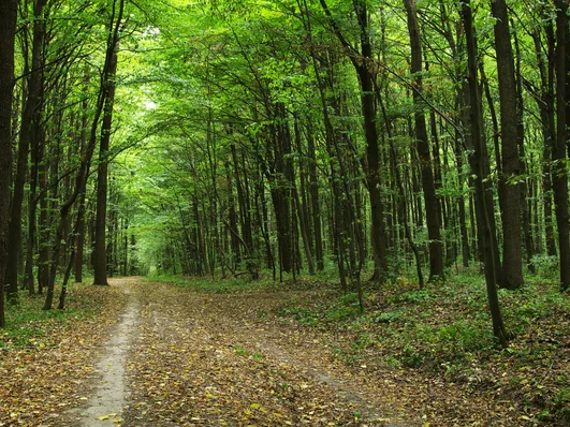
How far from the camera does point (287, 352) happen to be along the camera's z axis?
32.7 ft

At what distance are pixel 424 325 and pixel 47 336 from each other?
330 inches

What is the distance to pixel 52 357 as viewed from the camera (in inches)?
319

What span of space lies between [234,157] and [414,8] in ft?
47.9

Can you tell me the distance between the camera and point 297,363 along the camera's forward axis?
903cm

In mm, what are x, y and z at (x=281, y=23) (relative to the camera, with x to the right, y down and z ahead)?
(-110, -6644, 15367)

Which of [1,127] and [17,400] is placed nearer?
[17,400]

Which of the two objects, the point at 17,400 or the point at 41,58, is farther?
the point at 41,58

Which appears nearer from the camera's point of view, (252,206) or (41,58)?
(41,58)

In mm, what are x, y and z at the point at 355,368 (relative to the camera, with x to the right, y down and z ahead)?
(1414, 3093, 8784)

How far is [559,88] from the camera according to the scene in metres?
9.68

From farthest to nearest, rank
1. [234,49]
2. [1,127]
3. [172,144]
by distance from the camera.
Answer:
[172,144]
[234,49]
[1,127]

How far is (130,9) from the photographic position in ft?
46.4

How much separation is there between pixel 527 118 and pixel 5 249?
930 inches

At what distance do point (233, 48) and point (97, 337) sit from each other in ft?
39.8

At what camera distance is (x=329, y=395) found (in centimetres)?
717

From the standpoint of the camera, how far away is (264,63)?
17081 mm

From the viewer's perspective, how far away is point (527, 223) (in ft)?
63.5

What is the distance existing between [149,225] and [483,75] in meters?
27.5

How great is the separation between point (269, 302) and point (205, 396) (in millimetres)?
10832

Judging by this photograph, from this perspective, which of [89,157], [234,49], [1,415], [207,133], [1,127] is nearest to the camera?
[1,415]

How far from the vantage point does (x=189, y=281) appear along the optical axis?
30.0 m

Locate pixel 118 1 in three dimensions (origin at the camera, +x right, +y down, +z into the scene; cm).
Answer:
(-532, -678, 1411)
